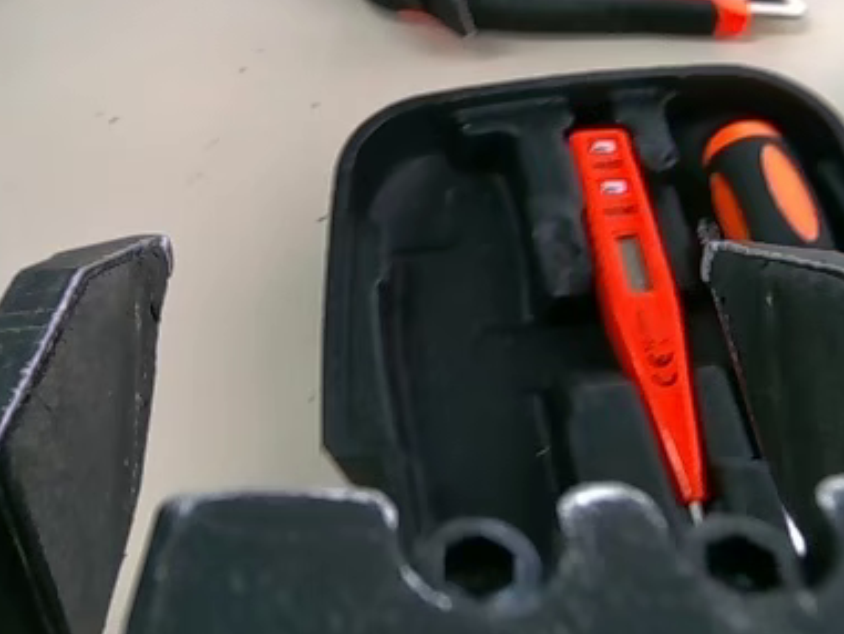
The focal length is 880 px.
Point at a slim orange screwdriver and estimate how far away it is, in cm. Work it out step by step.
Pixel: (634, 293)
Edge pixels: (605, 324), (678, 305)
Span in the image = √((678 - 605)² + (324 - 305)²) = 75 px
Actual span ≈ 1.9 cm
Depth = focal length × actual span / span in the image = 880 × 1.9 / 75 = 22.3 cm
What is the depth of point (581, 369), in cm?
22.2
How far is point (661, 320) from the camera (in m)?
0.214
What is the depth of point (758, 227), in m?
0.227
